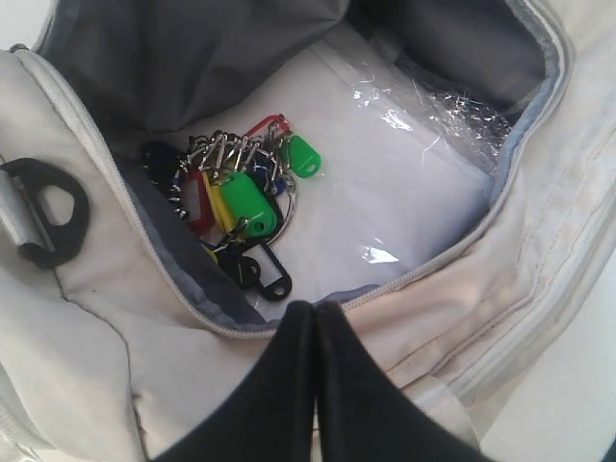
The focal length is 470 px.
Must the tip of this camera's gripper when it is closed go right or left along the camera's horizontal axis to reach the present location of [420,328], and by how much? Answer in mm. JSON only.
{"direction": "right", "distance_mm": 45}

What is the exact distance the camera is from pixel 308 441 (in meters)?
0.065

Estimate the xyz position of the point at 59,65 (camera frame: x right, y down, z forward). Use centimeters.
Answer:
(-13.2, -7.7, 25.6)

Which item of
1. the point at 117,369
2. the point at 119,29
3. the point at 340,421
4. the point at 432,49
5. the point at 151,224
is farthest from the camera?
the point at 432,49

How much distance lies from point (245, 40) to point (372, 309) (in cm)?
25.4

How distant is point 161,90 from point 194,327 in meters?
0.199

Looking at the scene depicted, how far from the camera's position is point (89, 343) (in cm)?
15.9

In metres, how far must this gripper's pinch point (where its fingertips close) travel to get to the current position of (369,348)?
0.075

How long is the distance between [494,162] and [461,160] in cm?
2.2

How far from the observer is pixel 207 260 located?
0.254 meters

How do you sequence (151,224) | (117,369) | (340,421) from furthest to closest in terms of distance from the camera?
(151,224), (117,369), (340,421)

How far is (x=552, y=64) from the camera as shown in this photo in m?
0.322

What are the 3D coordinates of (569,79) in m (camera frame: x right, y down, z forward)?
(0.174, -0.086, 0.318)

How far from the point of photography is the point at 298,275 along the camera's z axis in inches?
12.03

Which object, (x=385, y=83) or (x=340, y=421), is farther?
(x=385, y=83)

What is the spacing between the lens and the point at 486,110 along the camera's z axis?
0.360m

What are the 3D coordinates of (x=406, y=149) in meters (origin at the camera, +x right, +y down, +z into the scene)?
(0.073, -0.044, 0.346)

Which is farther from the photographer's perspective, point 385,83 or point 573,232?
point 385,83

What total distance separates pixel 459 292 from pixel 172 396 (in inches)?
4.81

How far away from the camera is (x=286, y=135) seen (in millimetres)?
341

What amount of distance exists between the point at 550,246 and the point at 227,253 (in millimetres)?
185

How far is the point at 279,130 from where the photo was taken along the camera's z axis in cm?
34.5

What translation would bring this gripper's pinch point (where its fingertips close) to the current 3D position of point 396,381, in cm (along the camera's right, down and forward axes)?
(3.3, 3.6, 6.7)

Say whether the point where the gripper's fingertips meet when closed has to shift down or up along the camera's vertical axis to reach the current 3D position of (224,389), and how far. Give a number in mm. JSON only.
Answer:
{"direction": "down", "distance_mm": 34}

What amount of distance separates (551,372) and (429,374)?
18.2 centimetres

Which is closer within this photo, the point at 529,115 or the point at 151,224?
the point at 151,224

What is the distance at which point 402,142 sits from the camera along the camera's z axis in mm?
349
